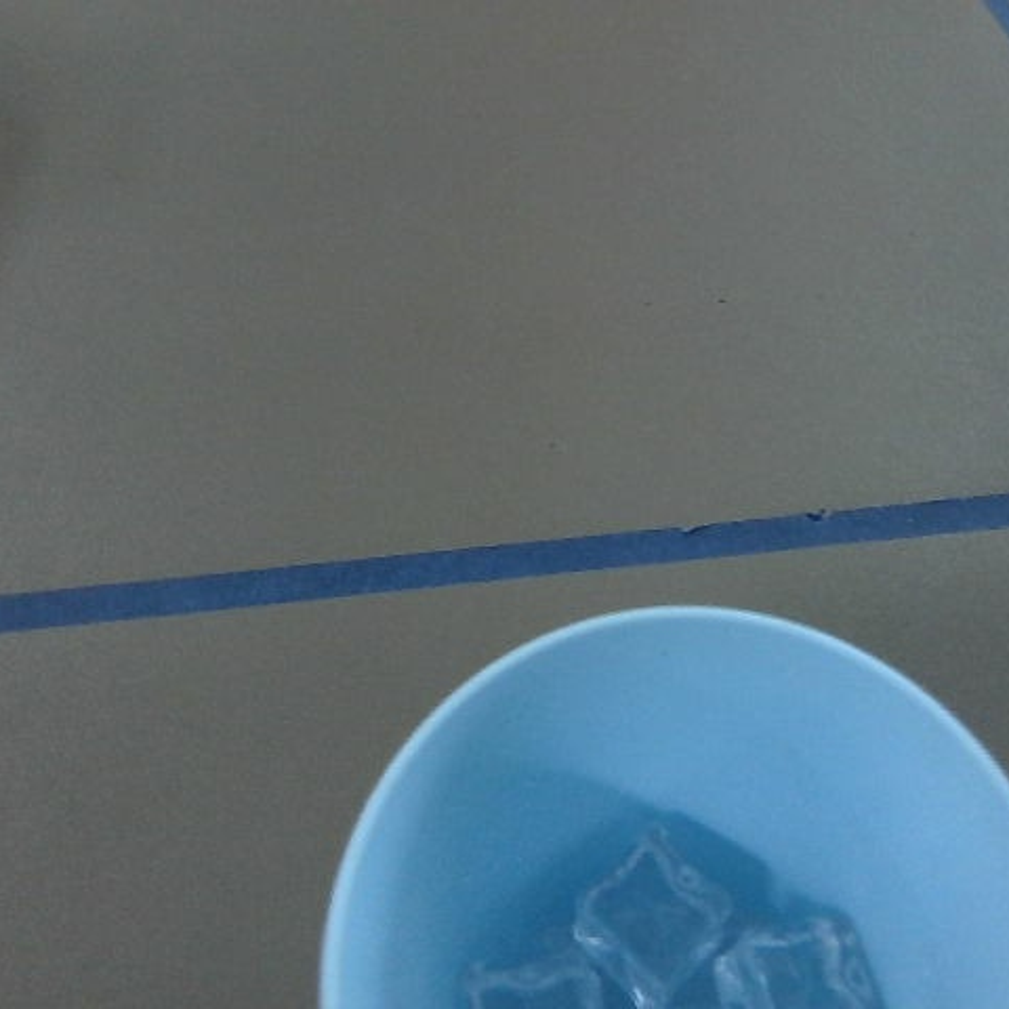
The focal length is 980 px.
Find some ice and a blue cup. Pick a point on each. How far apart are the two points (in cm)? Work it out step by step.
Ice: at (642, 913), depth ≈ 17.2 cm
Blue cup: at (804, 768), depth ≈ 16.5 cm
Gap in the image plane ≈ 3.9 cm
Depth gap = 17.2 - 16.5 = 0.7 cm
Total distance = √(gap in the image plane² + depth gap²) = √(3.9² + 0.7²) = 4.0 cm
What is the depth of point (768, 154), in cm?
32.3
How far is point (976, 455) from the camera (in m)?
0.25
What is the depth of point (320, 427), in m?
0.25
